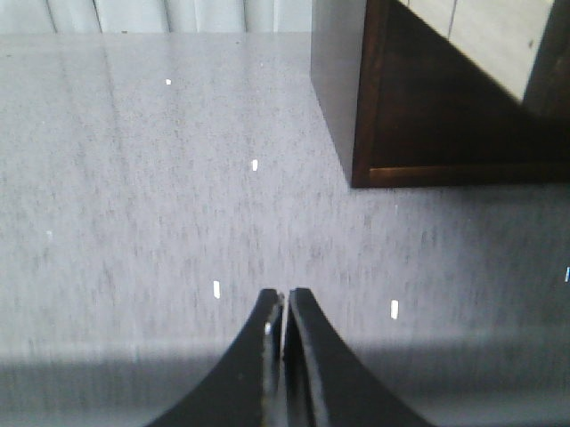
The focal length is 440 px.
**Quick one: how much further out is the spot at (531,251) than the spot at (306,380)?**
15.7 cm

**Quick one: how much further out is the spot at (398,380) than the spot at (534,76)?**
8.4 cm

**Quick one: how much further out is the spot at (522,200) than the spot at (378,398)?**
20.5 cm

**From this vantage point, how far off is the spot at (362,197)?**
27.8 cm

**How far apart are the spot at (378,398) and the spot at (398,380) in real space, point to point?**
13.4 cm

